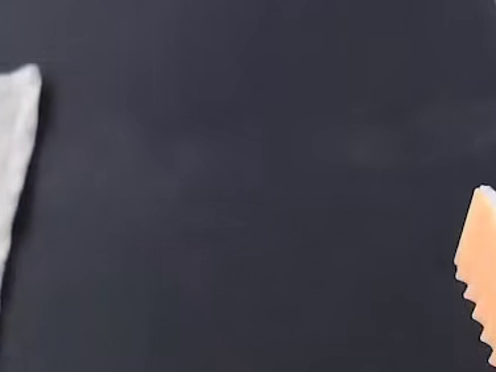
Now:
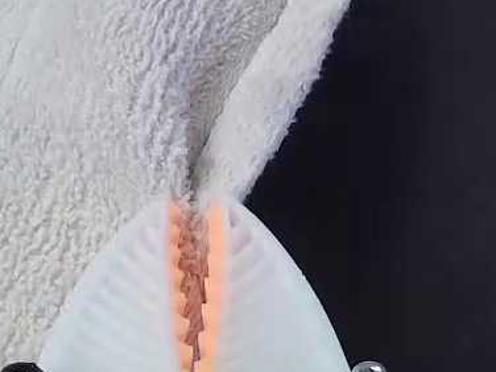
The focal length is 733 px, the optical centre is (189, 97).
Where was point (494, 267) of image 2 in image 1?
[104, 172]
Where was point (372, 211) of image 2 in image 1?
[52, 163]
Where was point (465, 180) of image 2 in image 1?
[88, 146]
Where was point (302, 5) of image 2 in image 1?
[17, 101]
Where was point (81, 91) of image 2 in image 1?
out of view
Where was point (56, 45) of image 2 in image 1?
out of view
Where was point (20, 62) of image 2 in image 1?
out of view
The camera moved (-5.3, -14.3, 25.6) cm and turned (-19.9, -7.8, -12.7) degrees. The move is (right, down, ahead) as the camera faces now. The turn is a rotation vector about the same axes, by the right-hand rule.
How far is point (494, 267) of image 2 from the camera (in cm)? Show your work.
In image 1: (104, 172)
Lens distortion: too large to triangulate
Depth by eye ≈ 14.7 cm
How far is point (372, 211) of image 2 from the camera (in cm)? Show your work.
In image 1: (52, 163)
Lens distortion: too large to triangulate
Depth by eye ≈ 15.4 cm
